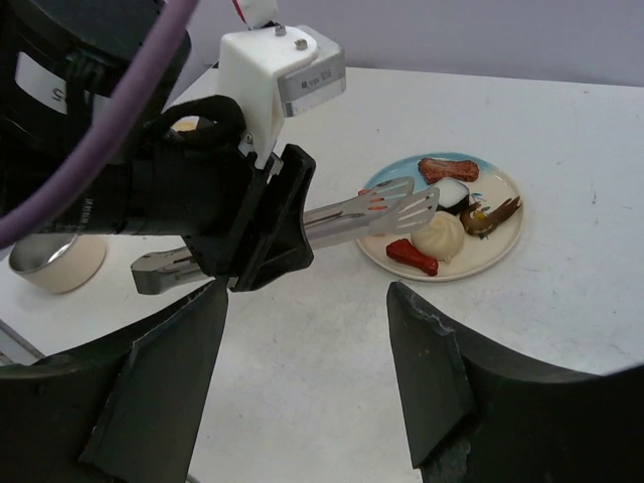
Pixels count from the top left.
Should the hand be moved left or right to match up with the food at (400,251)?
right

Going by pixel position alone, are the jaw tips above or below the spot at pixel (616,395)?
above

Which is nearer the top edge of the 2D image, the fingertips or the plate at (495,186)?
the plate at (495,186)

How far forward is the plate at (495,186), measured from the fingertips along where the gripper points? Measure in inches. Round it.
~12 inches

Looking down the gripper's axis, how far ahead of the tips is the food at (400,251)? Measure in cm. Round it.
~20 centimetres

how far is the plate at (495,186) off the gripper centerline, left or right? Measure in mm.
right by 226 millimetres

